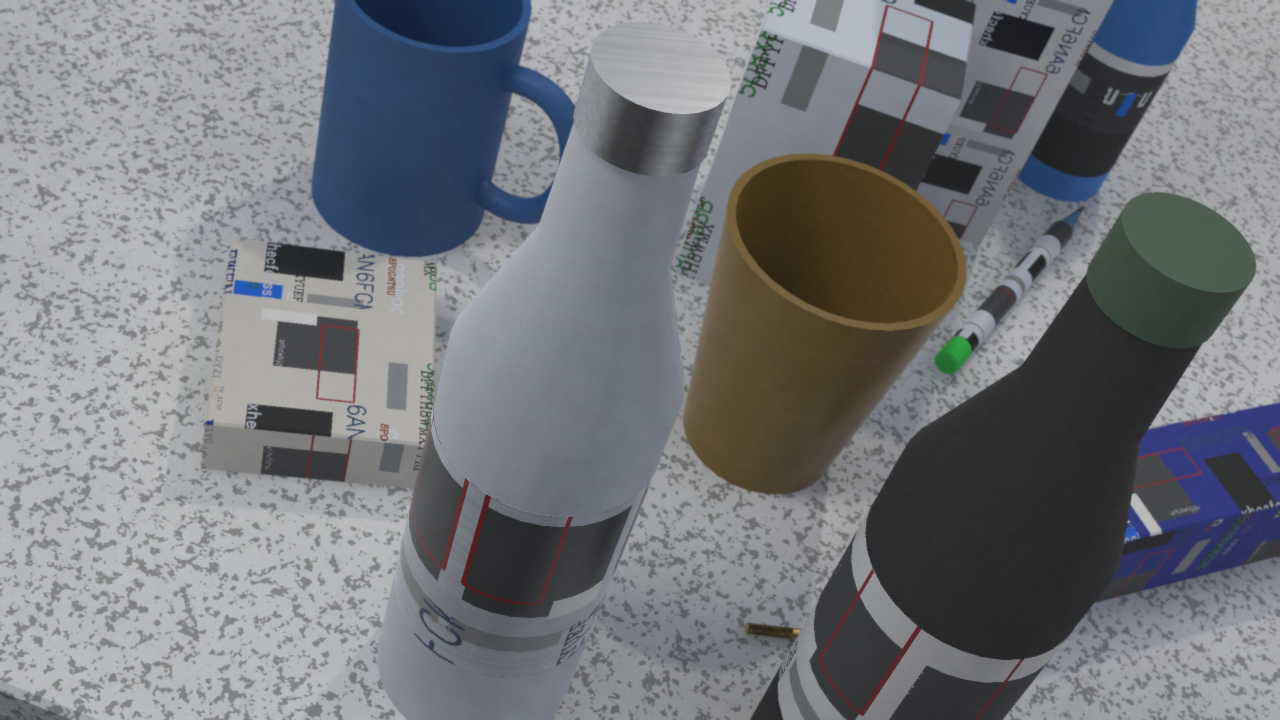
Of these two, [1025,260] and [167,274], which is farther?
[1025,260]

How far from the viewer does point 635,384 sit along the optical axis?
377 millimetres

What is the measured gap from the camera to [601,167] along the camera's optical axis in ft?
1.115

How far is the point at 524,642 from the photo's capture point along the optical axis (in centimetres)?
43.9

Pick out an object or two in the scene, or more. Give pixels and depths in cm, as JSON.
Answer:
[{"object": "bottle", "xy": [1016, 493], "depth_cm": 37.4}, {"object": "mug", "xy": [424, 121], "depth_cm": 56.2}]

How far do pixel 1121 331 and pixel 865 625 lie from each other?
11.4 centimetres

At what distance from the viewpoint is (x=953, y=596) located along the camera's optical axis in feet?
1.279

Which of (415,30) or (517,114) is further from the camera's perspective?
(517,114)

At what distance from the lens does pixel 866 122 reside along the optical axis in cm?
57.1

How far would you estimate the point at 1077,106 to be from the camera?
2.301 ft

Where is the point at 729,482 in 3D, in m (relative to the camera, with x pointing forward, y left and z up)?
(0.573, -0.032, -0.043)

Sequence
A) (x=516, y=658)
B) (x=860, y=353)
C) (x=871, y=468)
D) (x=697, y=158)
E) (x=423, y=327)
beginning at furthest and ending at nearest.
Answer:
(x=871, y=468), (x=423, y=327), (x=860, y=353), (x=516, y=658), (x=697, y=158)

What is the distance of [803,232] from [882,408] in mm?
88

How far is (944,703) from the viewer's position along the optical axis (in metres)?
0.417

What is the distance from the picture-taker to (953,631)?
0.397m

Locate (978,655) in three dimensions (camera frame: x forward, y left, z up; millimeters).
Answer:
(400, -84, -73)

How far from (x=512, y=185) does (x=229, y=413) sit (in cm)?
18.4

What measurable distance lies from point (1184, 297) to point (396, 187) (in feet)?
1.068
